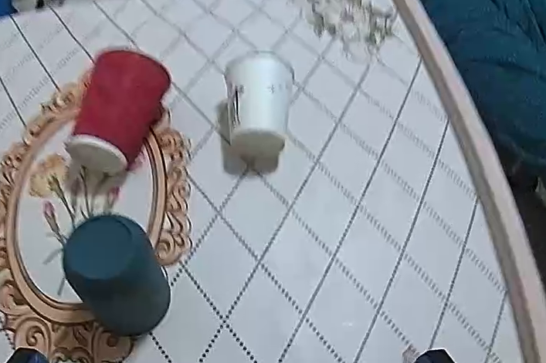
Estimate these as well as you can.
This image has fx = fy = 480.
Input: Seen in the photo, is the dark teal cup seen at (110, 263) positioned left or right of the white cup seen at (260, 79)?
Output: Left.
Input: vertically in the picture, does the dark teal cup seen at (110, 263) go down or up to reach the white cup seen at (260, 79)?
Output: Up.
Input: Estimate the width of the red cup seen at (118, 114): is it below 3.3 cm? Yes or no?
Output: No.
Input: quick one: does the red cup seen at (118, 114) move right or left to get to the white cup seen at (260, 79)?
Output: Right.
Input: Is the white cup seen at (260, 79) less broad than 4 cm? Yes or no?
Output: No.
